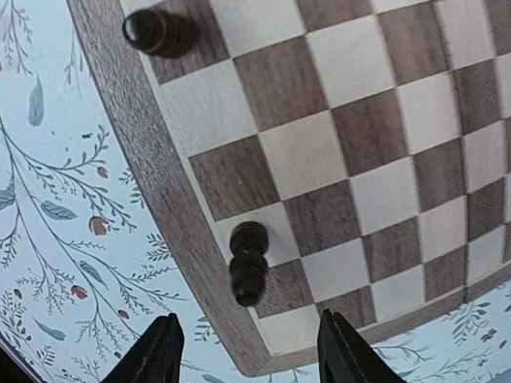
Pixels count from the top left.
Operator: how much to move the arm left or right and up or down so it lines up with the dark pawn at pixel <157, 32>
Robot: Left: 2.5 cm and up: 8.3 cm
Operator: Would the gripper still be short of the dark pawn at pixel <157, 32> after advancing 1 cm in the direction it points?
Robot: Yes
